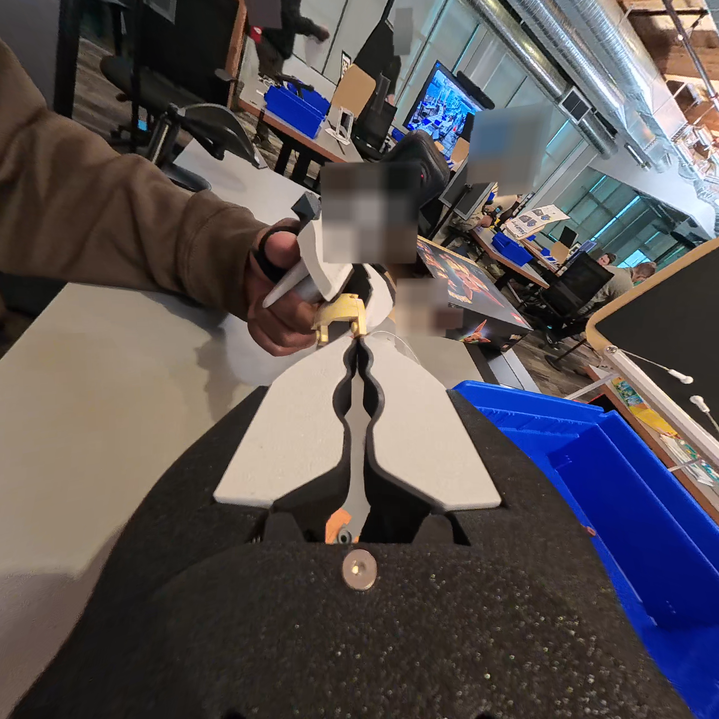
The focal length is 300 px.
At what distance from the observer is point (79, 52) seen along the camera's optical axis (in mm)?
2548

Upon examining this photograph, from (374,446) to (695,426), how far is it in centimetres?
52.7

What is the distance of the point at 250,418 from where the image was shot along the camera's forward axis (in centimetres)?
8.4

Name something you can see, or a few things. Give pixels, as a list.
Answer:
- dark box [467, 296]

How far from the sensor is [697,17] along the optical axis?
330.1cm

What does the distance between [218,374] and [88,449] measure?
0.106 meters

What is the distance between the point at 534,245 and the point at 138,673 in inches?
230.34

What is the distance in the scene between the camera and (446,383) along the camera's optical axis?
18.65 inches

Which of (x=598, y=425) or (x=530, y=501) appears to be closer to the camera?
(x=530, y=501)

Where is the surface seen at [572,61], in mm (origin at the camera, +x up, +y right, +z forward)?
(4208, 3011, 4267)

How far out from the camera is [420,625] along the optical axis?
4.4cm

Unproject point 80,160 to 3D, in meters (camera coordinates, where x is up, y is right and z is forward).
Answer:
(0.167, -0.234, 0.253)

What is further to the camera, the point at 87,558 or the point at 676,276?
the point at 676,276

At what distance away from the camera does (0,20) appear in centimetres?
47.2

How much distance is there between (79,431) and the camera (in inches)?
7.86

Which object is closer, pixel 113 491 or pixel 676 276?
pixel 113 491

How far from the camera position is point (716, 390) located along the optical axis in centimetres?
38.9

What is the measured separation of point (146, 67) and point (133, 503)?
261.0 cm
